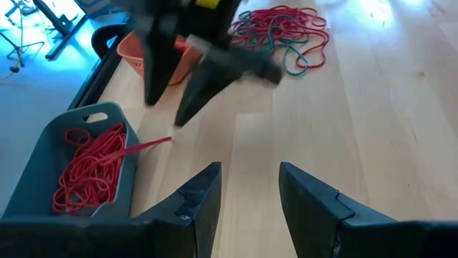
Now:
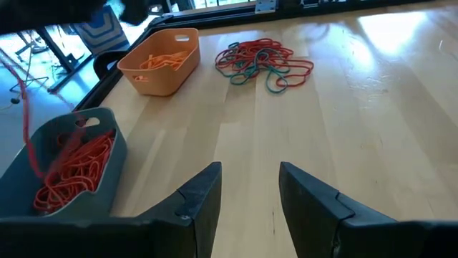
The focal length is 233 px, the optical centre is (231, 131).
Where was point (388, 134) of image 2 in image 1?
[422, 128]
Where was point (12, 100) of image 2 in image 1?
[11, 69]
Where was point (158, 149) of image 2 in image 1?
[172, 143]
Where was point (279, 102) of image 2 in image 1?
[299, 87]
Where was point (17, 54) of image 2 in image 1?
[7, 16]
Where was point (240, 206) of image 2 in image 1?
[263, 211]
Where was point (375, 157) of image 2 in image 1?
[407, 156]
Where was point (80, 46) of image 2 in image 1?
[72, 7]
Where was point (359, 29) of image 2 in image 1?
out of view
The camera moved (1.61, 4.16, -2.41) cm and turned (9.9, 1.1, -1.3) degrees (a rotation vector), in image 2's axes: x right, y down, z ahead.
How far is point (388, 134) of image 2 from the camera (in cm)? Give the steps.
In image 1: (422, 128)
Lens distortion: small
Corrected for the turn = (422, 128) rotated by (-9.9, -1.1, 1.3) degrees = (417, 173)
Disparity in y = 173 - 134 = 39 px
Pixels from centre = 173 - 131 = 42 px
Depth = (focal length * move down - pixels from centre * move ahead) / disparity = (233 * 4.16 - 42 * (-2.41)) / 39 = (969.28 - (-101.22)) / 39 = 1070.5 / 39 = 27.4 cm
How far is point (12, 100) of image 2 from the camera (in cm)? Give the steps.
In image 1: (11, 69)
Lens distortion: small
Corrected for the turn = (11, 69) rotated by (-9.9, -1.1, 1.3) degrees = (11, 105)
Disparity in y = 105 - 100 = 5 px, too small to triangulate
Estimated depth: about 227.6 cm
